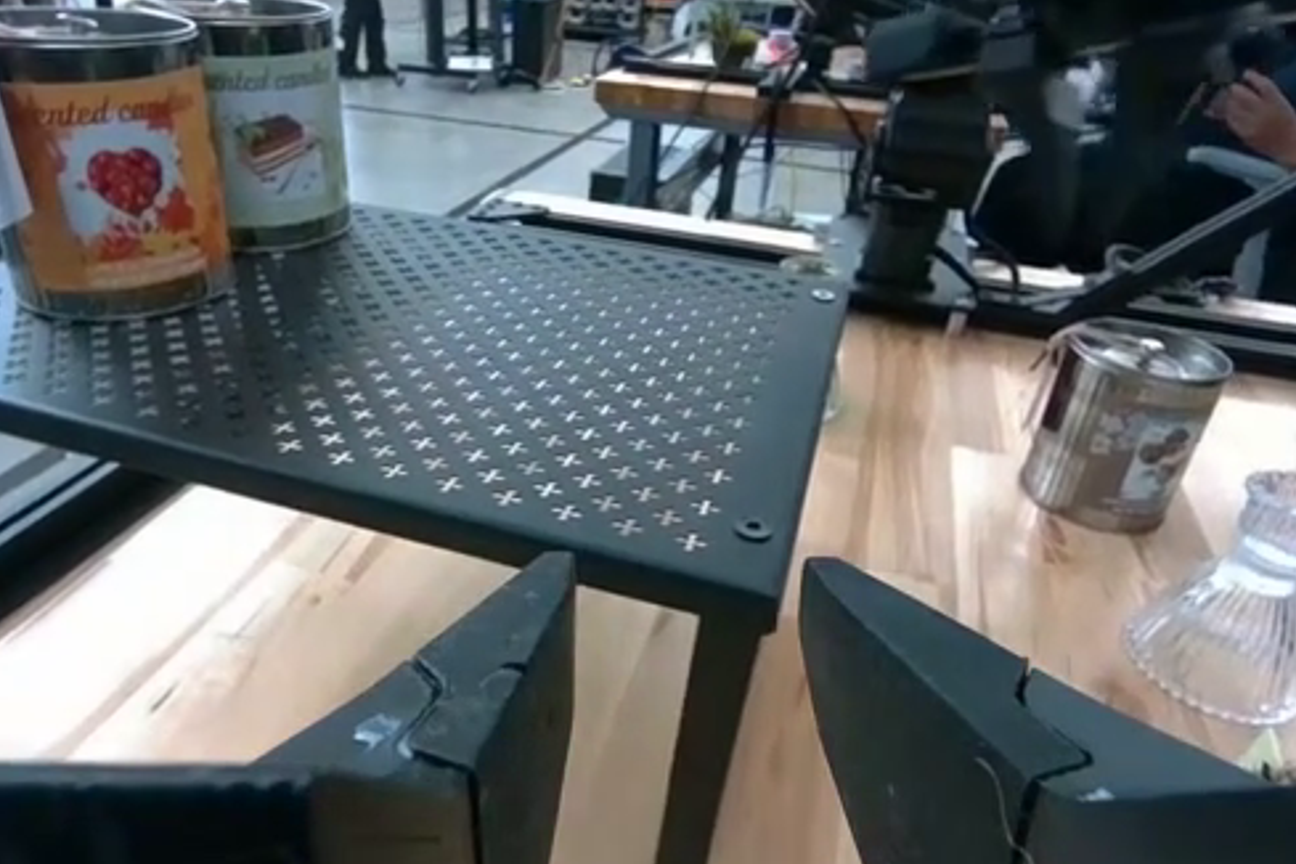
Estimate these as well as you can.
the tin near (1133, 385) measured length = 120 mm.
